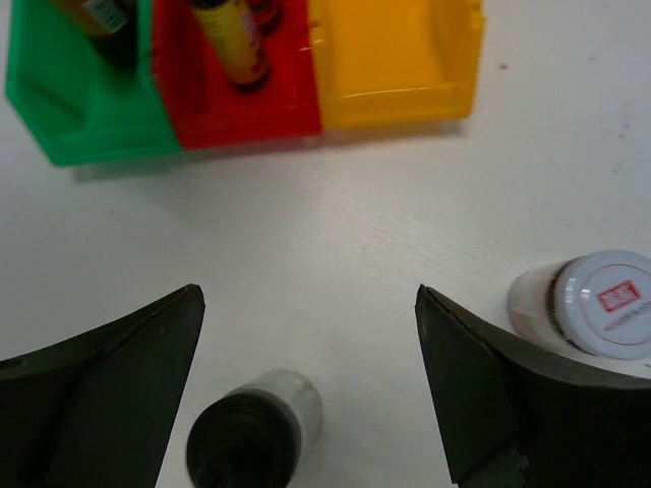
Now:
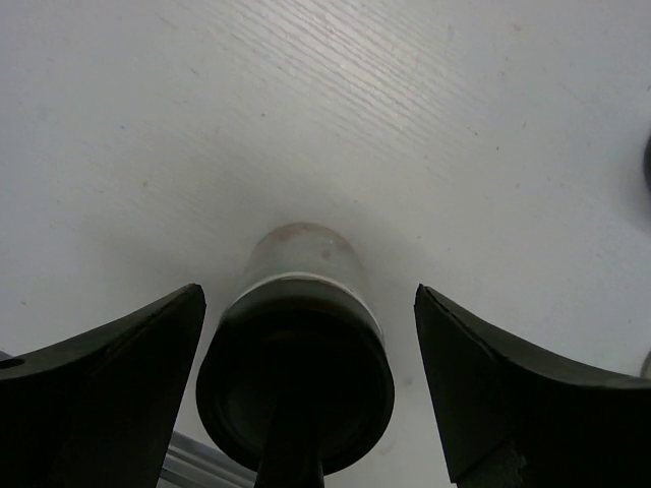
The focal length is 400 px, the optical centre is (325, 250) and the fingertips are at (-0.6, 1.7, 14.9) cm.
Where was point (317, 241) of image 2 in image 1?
[295, 382]
